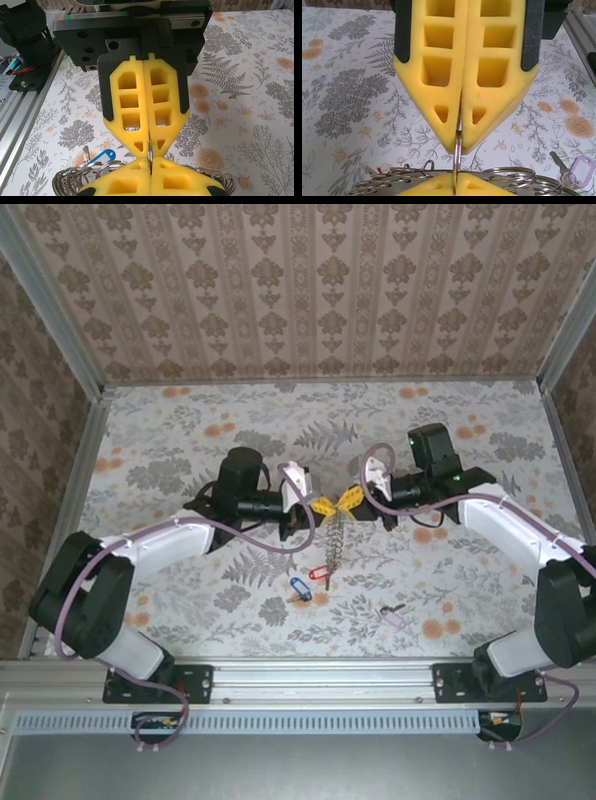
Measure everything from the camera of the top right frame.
**Is the purple-tagged key seen at <580, 168> leftwards compared to the claw?
A) No B) Yes**
A)

**If the end effector travels 360 mm straight along where it's pointed, does it stop short of the purple-tagged key seen at <580, 168>?
A) No B) Yes**
A)

